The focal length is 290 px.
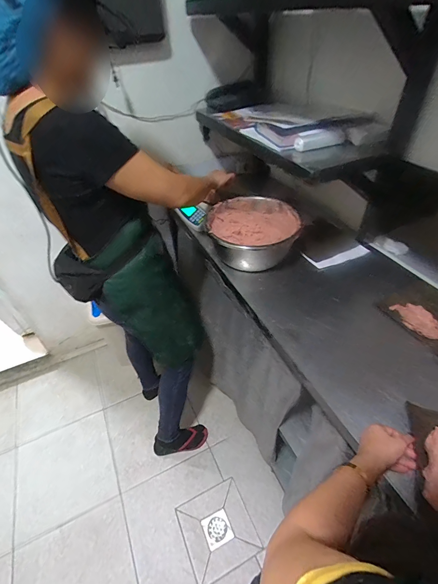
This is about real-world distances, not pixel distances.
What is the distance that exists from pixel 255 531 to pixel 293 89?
1617 millimetres

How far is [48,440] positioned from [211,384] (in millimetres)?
812

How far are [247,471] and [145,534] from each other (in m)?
0.438

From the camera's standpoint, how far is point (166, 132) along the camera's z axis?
1.227 m

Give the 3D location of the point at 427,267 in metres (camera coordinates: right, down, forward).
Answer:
(0.606, -0.072, 0.849)

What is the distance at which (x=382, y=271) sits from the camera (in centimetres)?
83.9

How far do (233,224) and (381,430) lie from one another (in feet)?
2.135

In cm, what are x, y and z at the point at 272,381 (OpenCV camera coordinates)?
(15.9, 26.4, 86.7)

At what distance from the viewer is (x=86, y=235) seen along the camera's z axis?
2.394ft

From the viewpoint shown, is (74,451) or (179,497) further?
(74,451)

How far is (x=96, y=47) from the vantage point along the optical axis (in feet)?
2.101

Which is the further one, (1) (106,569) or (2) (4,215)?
(2) (4,215)

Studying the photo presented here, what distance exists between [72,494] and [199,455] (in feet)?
1.779

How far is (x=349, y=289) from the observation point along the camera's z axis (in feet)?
2.623

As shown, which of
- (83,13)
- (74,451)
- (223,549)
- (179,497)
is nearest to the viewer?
(83,13)

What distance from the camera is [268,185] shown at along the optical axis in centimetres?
137.9

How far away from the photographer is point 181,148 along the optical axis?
4.250ft

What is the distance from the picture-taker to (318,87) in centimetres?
93.4

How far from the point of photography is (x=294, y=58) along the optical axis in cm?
92.5

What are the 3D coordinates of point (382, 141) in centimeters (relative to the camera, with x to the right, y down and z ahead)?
(44.8, -41.1, 80.0)

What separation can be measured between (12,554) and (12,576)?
65 mm

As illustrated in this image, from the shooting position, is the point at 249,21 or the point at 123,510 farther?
the point at 123,510

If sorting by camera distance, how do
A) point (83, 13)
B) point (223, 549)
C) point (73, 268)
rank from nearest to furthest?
point (83, 13)
point (73, 268)
point (223, 549)
